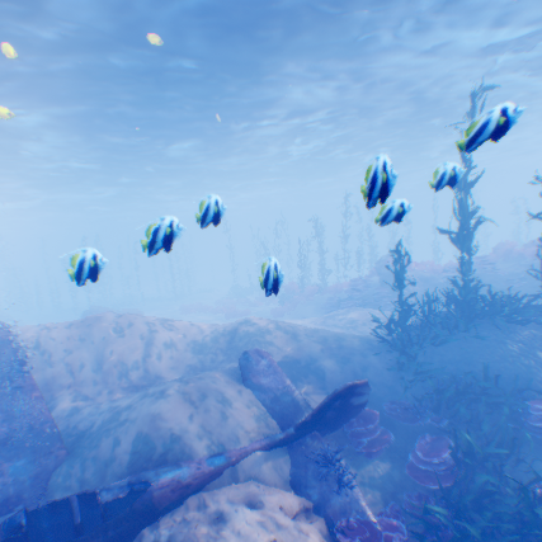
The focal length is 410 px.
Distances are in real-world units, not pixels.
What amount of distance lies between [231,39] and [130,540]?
1638cm

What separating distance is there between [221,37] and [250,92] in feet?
18.6

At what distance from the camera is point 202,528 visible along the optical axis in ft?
19.5

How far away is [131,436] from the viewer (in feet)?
26.7

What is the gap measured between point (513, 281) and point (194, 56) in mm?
17914

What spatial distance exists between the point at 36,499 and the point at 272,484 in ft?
15.6

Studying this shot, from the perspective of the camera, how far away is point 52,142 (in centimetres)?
2637

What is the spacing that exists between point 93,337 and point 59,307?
38668 mm

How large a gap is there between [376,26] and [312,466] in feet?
52.1

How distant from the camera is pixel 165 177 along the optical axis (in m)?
41.3

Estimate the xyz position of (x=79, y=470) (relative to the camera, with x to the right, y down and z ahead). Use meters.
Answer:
(-3.97, 4.15, 7.99)

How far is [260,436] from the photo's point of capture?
8.29 m

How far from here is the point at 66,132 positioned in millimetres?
24731

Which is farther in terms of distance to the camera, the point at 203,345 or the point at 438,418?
the point at 203,345

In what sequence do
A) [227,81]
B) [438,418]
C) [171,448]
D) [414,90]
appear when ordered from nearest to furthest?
[171,448] < [438,418] < [227,81] < [414,90]

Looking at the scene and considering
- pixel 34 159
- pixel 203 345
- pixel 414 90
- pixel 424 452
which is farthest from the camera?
pixel 34 159

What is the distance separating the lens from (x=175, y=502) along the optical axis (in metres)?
7.10

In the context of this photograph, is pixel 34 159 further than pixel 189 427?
Yes

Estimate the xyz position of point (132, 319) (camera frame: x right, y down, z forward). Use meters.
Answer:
(-4.68, 1.70, 13.61)

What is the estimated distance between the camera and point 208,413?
8.34 meters

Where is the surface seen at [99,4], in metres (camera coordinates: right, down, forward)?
(-5.18, -7.94, 13.25)

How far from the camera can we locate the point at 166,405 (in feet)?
27.9

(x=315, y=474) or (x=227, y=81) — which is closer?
(x=315, y=474)
